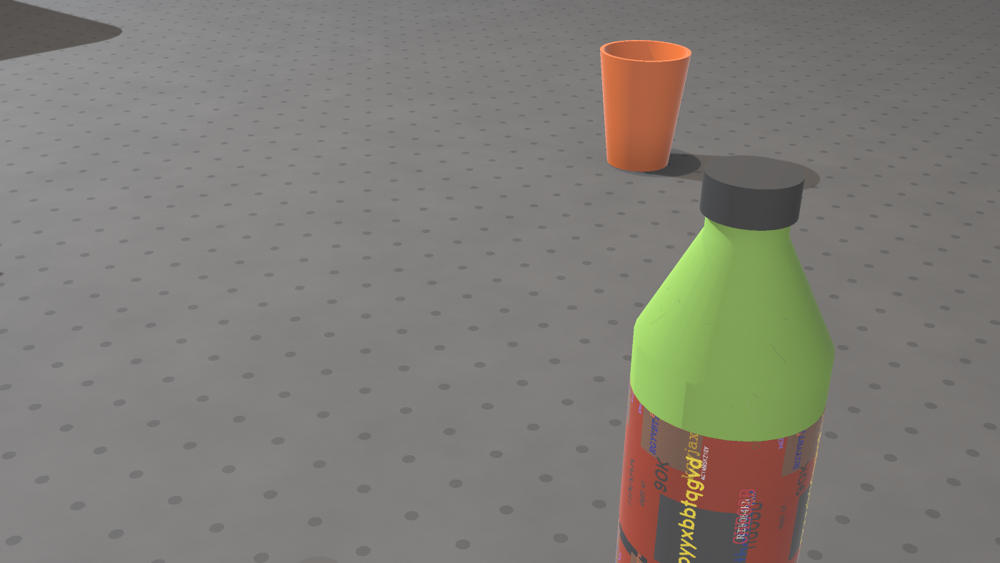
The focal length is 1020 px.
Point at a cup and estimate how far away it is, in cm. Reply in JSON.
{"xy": [641, 101], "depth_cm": 82.6}
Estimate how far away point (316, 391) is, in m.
0.547
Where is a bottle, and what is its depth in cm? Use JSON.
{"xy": [727, 384], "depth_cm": 30.8}
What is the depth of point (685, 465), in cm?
32.5
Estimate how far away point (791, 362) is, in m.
0.309
